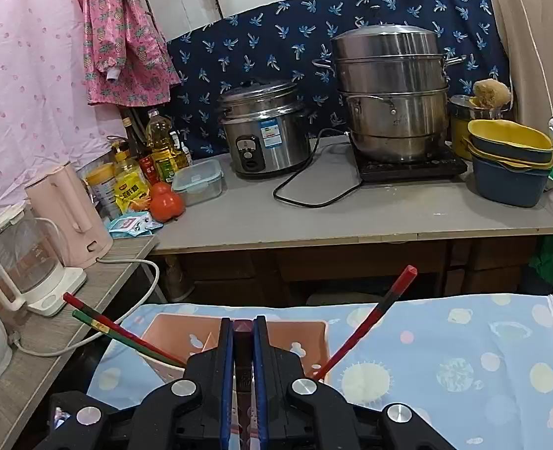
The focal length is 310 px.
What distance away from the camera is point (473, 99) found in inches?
27.50

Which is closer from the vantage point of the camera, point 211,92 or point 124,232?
point 124,232

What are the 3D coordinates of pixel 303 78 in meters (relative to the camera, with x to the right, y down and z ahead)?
(0.102, -0.501, 0.968)

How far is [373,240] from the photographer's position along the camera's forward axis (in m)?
0.56

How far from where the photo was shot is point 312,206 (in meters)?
0.68

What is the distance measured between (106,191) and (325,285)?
0.80m

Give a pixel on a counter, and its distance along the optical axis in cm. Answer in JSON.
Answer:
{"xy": [341, 217], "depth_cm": 62.5}

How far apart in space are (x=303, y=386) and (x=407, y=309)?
39.8 centimetres

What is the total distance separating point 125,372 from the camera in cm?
41.3

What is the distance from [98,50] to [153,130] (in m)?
0.36

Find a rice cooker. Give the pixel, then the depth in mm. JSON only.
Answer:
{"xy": [265, 128], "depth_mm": 796}

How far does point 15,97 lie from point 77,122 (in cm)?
28.4

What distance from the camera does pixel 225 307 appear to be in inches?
20.32

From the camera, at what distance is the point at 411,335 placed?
1.226ft

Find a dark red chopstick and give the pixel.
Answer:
(245, 445)

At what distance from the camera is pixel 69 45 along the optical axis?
0.78 m

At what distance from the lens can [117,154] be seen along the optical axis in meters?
0.81

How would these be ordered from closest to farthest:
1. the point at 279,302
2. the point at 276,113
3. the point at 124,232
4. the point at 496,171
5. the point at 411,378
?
1. the point at 411,378
2. the point at 496,171
3. the point at 124,232
4. the point at 276,113
5. the point at 279,302

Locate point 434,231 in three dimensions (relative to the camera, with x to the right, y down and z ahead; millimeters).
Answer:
(297, 7, 521)
